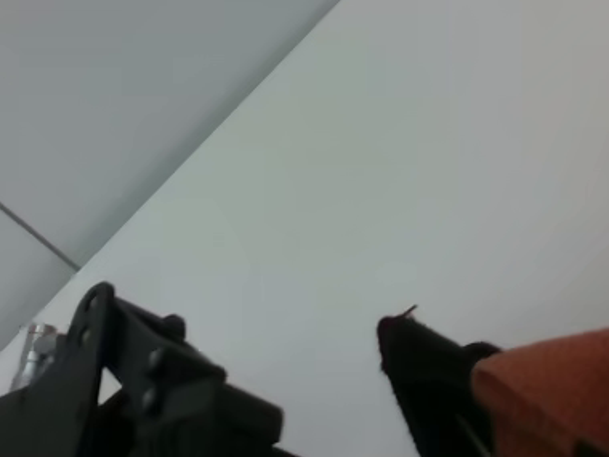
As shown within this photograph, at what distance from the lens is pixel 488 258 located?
1.704 ft

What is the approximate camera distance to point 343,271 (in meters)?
0.58

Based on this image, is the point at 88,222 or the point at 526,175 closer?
the point at 526,175

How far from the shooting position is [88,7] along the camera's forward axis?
2.164ft

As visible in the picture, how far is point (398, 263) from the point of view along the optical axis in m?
0.56

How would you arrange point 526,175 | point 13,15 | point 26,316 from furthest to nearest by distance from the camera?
point 26,316, point 13,15, point 526,175

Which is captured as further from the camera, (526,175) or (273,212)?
(273,212)

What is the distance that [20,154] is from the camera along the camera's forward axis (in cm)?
67.8

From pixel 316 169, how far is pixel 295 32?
6.46 inches

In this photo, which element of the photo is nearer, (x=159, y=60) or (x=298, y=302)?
(x=298, y=302)

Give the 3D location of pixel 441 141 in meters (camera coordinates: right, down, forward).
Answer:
(0.083, -0.053, 0.595)

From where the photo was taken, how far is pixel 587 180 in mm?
513

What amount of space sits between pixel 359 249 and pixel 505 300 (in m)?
0.11

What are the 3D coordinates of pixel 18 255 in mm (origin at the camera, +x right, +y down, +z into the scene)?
(-212, 20, 710)

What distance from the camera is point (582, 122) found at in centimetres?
53.9

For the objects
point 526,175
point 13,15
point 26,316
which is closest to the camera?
point 526,175

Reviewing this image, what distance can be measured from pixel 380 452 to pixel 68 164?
13.39 inches

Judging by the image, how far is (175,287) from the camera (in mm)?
664

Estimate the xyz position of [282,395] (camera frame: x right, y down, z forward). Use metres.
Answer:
(-0.012, 0.093, 0.547)

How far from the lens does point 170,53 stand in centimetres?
71.0

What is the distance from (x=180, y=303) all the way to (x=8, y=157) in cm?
16.3

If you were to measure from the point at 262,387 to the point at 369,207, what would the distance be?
127 mm

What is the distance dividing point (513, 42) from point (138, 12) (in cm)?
26.1
